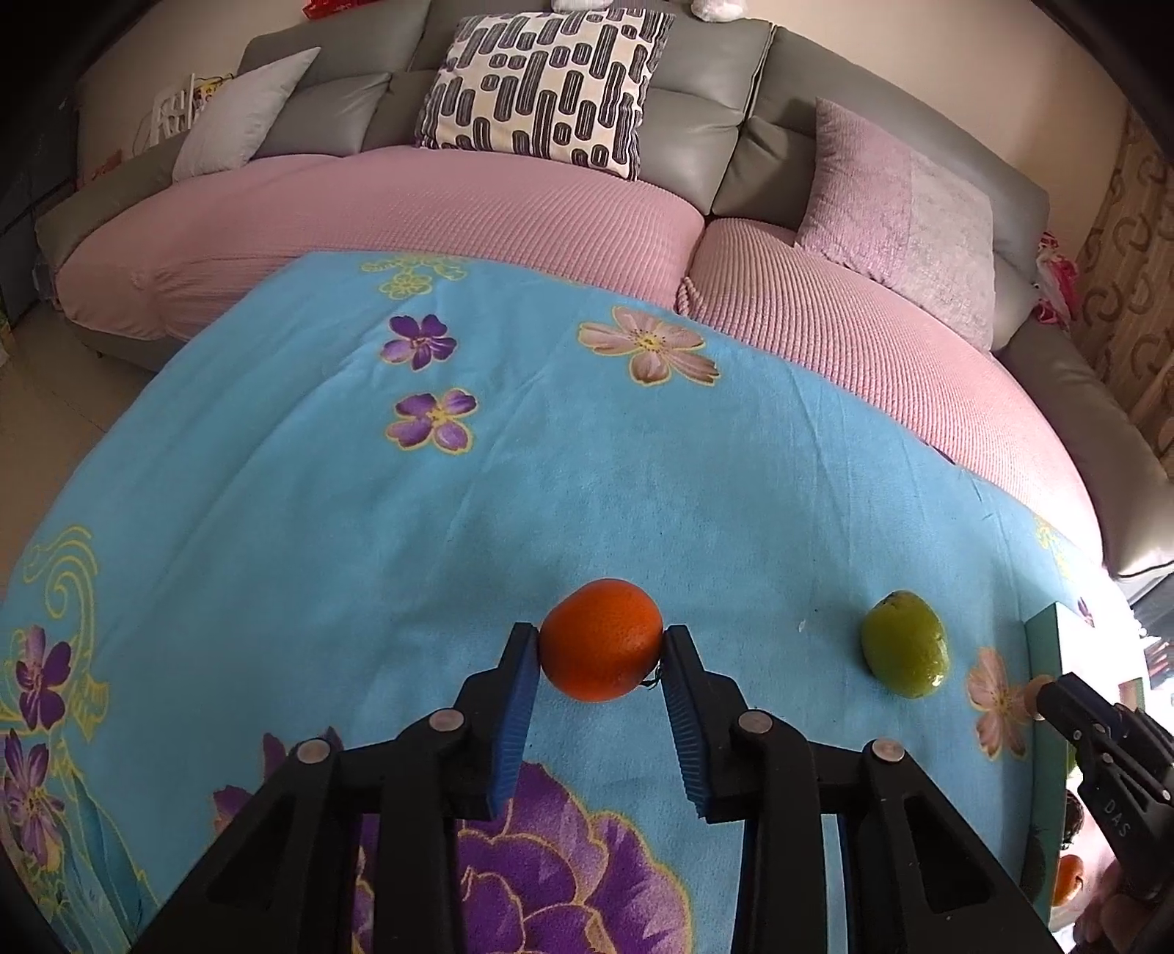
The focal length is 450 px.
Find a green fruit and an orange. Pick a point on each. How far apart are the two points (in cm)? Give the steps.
Green fruit: pixel (902, 634), depth ≈ 15.3 cm
Orange: pixel (601, 637), depth ≈ 11.0 cm
Offset in the image plane ≈ 13.0 cm
Depth offset = 15.3 - 11.0 = 4.3 cm
Straight-line distance = √(offset in the image plane² + depth offset²) = √(13.0² + 4.3²) = 13.7 cm
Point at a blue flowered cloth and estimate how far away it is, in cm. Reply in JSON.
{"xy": [393, 455], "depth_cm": 17.7}
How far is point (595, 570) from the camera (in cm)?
17.0
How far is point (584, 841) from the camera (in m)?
0.111
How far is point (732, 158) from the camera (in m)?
0.625
